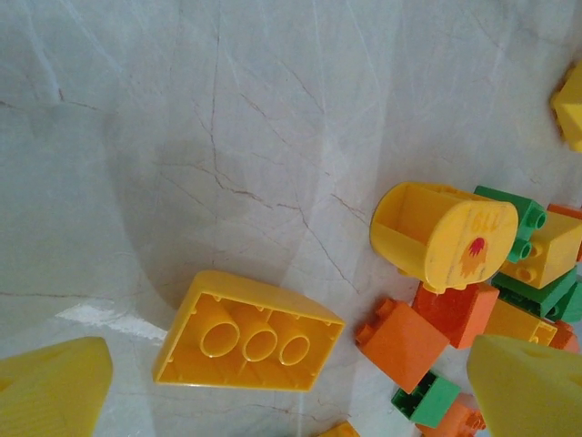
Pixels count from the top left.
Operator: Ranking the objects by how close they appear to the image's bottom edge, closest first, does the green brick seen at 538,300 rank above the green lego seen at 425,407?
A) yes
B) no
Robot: B
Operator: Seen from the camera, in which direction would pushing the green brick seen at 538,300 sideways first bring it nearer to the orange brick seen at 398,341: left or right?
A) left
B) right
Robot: A
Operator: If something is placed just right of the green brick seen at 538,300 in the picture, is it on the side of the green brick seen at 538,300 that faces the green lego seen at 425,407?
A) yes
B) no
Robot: B
